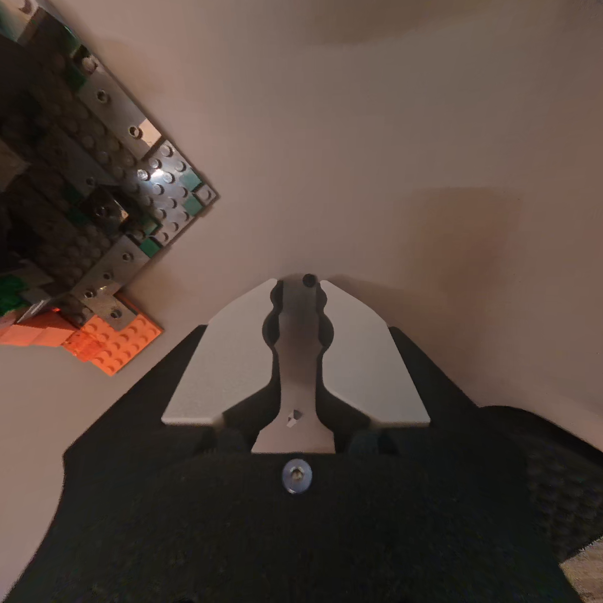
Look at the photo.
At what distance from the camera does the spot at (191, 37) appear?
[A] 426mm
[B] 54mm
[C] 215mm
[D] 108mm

[D] 108mm

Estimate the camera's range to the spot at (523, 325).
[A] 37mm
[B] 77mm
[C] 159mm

[C] 159mm

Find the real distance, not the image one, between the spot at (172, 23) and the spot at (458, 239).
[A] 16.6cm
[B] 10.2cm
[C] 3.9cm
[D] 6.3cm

[A] 16.6cm

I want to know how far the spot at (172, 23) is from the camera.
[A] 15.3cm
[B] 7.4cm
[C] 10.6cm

[C] 10.6cm

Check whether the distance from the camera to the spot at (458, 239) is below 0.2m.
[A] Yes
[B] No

[A] Yes

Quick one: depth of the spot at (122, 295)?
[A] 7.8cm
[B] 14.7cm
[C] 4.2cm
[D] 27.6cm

[B] 14.7cm

